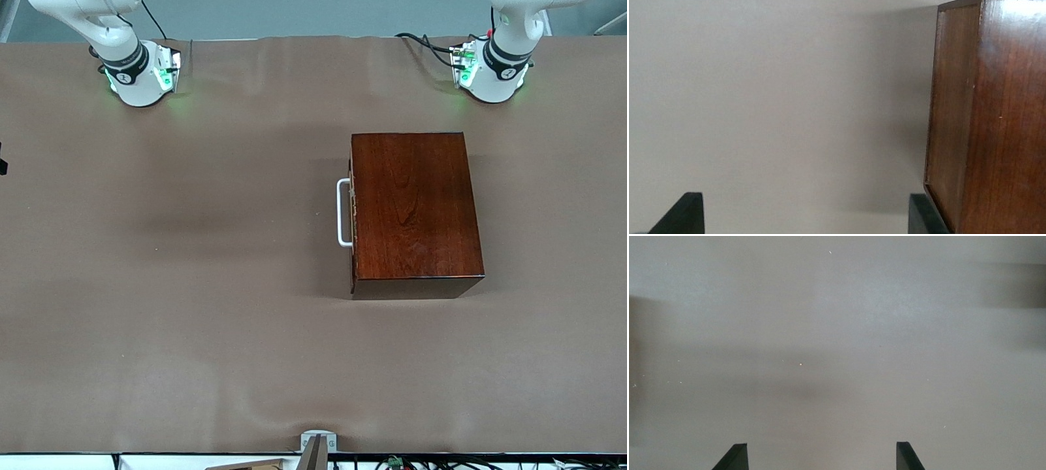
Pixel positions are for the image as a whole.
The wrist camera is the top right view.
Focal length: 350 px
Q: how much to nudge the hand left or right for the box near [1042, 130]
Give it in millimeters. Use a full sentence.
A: The lateral shift required before the jaws line up with the box near [1042, 130] is 278 millimeters to the right.
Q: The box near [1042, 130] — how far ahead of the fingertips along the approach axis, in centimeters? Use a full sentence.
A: Counting only the direction the gripper points, the box near [1042, 130] is ahead of the jaw tips by 27.0 centimeters.
